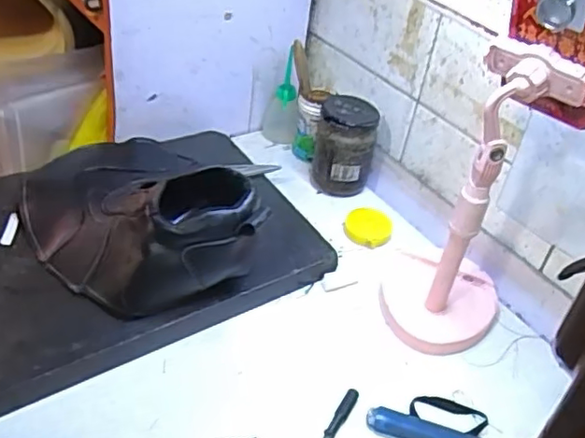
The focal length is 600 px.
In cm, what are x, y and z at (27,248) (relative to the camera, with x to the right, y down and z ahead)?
(-23.3, 2.6, 54.6)

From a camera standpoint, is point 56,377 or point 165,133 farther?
point 165,133

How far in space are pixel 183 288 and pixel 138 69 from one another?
0.887ft

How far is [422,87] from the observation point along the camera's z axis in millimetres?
631

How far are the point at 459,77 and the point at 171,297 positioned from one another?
0.35 metres

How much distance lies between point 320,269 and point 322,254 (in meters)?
0.02

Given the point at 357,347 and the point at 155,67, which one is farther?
the point at 155,67

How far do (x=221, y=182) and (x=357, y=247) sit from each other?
17.4 centimetres

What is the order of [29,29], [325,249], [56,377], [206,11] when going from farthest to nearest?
[29,29], [206,11], [325,249], [56,377]

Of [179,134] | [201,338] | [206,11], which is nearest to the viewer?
[201,338]

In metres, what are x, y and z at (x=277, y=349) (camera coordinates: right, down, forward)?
(-0.013, 0.112, 0.522)

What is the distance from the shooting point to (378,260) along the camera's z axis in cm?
61.9

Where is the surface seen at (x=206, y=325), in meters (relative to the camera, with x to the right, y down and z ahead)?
(-0.074, 0.091, 0.526)

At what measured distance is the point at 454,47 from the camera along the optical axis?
0.58 metres

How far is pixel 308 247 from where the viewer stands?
0.59 metres

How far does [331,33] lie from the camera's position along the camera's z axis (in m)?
0.73

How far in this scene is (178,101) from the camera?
70.8cm

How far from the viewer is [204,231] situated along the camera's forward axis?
0.47m

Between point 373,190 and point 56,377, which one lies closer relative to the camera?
point 56,377

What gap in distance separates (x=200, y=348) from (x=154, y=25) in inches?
13.19

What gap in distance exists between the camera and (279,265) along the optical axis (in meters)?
0.56

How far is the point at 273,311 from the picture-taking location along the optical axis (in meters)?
0.56

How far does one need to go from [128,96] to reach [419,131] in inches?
12.43
